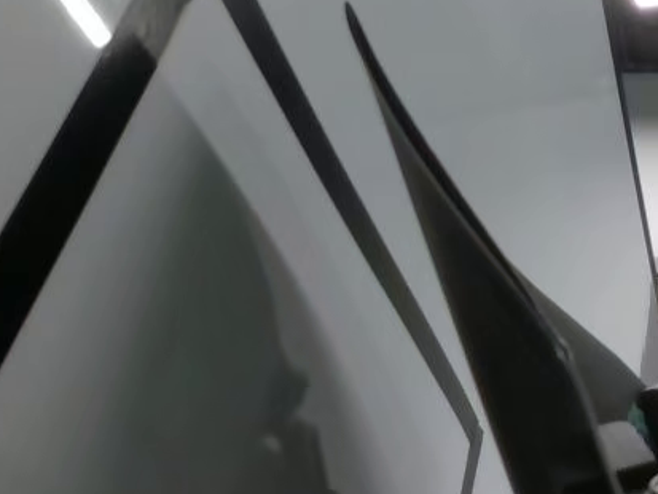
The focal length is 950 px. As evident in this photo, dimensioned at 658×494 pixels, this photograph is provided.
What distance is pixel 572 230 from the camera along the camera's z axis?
2.235 feet

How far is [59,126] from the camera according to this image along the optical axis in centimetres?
21.6

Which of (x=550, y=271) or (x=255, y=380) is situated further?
(x=550, y=271)

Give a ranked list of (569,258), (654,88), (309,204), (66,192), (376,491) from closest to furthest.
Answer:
(66,192), (309,204), (376,491), (569,258), (654,88)

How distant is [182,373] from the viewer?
0.255 meters

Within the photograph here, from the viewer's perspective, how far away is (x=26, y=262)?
0.678 ft

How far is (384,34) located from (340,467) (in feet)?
0.543

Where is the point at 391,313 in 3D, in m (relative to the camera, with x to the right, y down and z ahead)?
(0.025, 0.026, 0.380)

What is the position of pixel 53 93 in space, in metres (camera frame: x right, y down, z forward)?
(-0.060, -0.034, 0.215)

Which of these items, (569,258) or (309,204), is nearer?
(309,204)

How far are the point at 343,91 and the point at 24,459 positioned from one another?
0.183 m

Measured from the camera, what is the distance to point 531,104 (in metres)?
0.565

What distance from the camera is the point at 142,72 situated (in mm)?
242

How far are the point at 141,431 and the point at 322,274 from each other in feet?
0.344

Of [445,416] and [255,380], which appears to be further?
[445,416]

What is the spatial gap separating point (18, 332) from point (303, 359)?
4.91 inches

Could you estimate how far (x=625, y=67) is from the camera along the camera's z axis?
2.565 meters

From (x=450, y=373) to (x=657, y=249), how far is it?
1.836 m

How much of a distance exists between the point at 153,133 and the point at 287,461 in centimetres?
11.8

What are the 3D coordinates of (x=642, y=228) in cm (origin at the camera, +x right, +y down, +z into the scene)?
(32.8, -1.9, 99.0)

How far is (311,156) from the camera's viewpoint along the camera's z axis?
1.053 feet

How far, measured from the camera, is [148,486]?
0.242 m

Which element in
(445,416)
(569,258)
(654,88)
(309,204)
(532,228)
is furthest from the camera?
(654,88)
